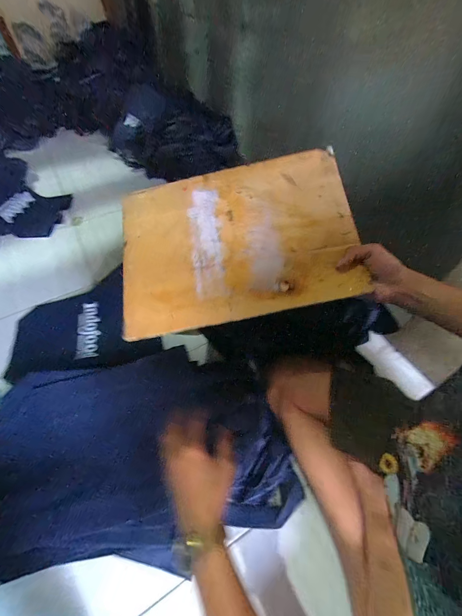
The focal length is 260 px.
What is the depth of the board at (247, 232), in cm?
44.7
